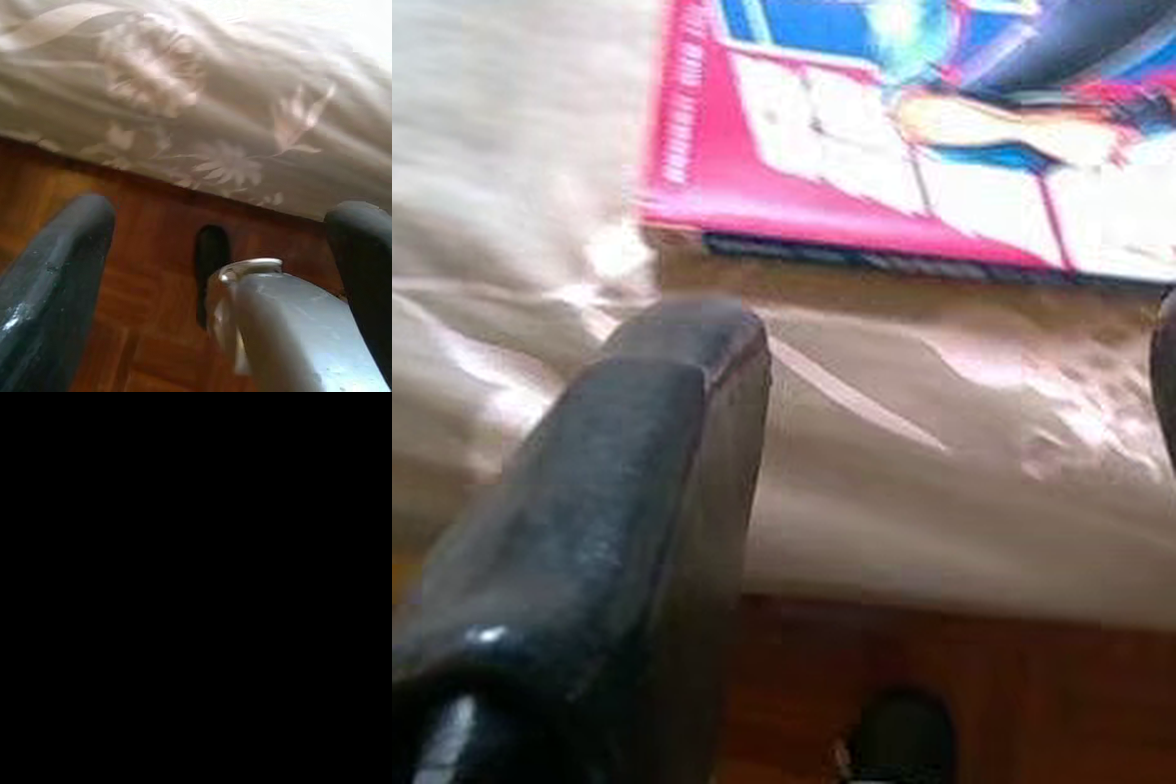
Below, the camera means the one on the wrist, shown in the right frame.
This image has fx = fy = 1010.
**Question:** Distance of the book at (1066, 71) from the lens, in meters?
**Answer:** Maybe 0.26 m.

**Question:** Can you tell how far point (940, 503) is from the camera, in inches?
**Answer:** Roughly 10 in.

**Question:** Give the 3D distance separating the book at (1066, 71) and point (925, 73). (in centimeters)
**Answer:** About 4 cm, straight-line.

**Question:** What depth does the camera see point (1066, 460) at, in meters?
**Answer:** I'd say 0.25 m.

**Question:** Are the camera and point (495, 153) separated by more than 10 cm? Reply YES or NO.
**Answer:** YES.

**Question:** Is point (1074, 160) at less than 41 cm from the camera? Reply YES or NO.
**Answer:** YES.

